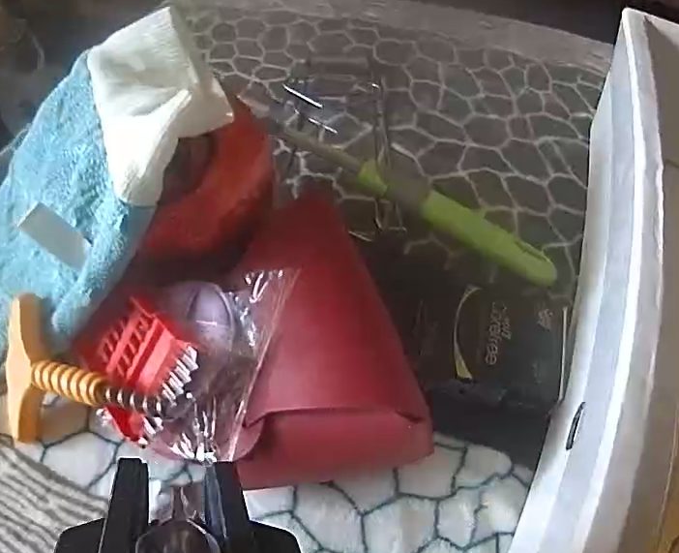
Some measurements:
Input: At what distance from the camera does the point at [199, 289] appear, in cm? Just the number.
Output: 24.9
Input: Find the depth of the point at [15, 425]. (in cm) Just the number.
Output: 25.6
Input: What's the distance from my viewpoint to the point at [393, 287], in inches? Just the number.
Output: 12.4
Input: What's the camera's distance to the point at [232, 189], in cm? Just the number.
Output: 24.6
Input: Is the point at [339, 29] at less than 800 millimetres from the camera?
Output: Yes
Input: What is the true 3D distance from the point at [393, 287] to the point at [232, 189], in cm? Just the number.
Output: 10.9
